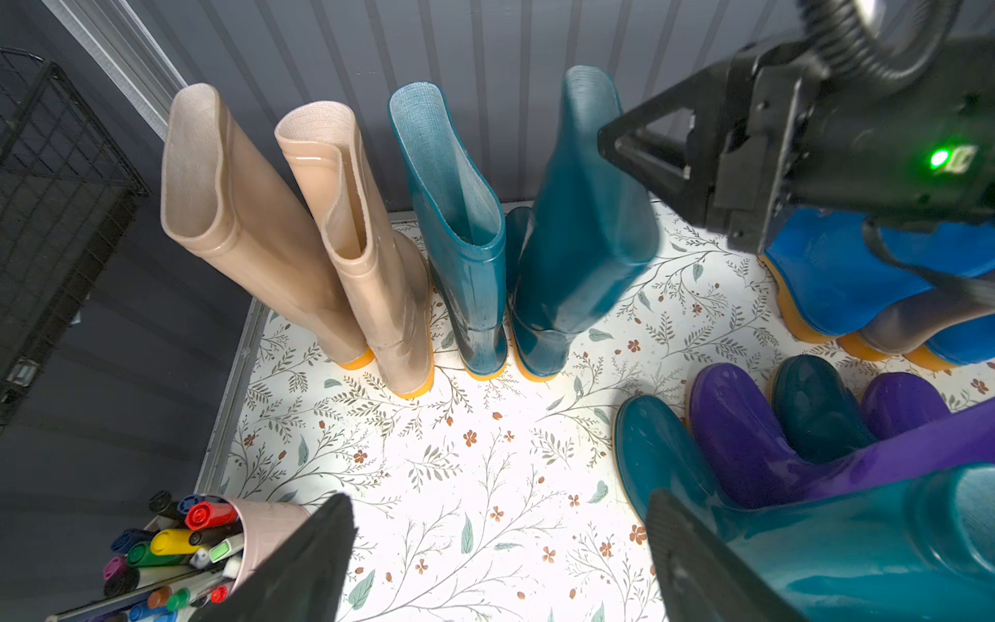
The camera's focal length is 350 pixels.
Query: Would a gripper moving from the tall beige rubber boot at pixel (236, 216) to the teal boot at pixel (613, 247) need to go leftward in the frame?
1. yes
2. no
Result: 2. no
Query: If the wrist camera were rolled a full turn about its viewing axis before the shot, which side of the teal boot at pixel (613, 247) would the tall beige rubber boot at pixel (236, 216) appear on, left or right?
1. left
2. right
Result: 1. left
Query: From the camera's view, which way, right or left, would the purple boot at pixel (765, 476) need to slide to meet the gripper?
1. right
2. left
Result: 2. left
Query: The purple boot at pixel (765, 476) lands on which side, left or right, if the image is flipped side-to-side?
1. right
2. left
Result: 2. left
